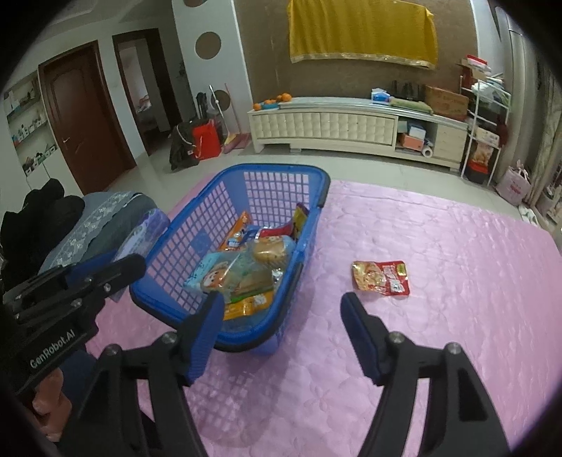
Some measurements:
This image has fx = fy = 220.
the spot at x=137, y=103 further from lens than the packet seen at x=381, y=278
Yes.
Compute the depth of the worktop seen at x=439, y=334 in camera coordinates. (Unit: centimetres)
21.2
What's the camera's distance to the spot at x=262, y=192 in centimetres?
35.0
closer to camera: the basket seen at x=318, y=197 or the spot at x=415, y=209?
basket seen at x=318, y=197
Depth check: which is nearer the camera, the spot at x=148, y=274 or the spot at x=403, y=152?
spot at x=148, y=274
